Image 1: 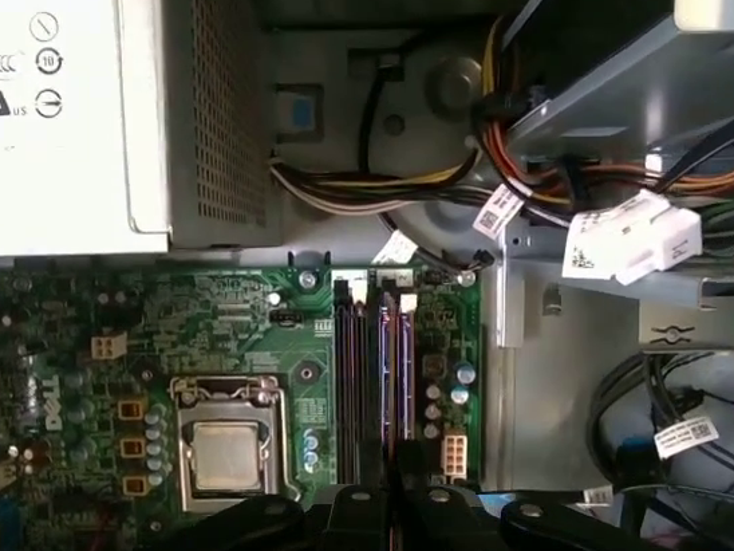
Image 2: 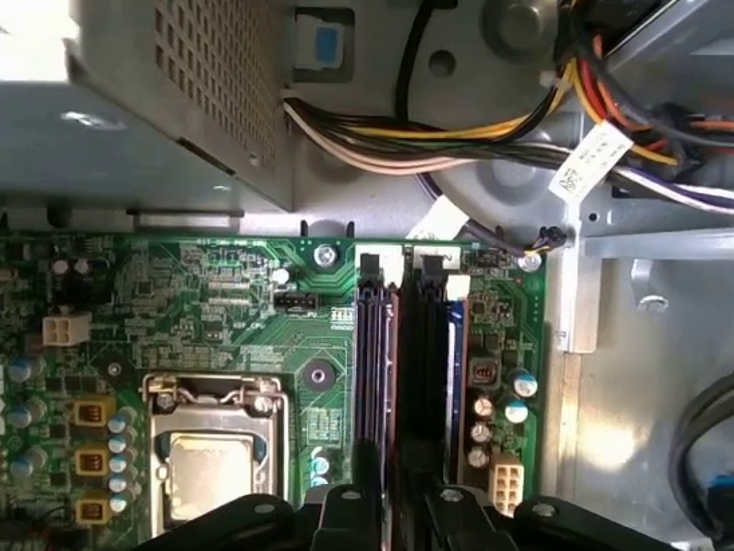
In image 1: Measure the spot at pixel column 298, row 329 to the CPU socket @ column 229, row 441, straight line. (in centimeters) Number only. 6.1
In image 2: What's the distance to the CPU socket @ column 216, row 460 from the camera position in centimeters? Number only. 18.7
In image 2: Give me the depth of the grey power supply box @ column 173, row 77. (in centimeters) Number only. 6.9
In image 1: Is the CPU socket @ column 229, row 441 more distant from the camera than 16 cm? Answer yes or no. yes
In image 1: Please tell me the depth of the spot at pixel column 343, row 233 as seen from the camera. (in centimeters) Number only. 25.0
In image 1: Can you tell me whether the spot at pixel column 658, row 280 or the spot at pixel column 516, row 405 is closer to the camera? spot at pixel column 658, row 280
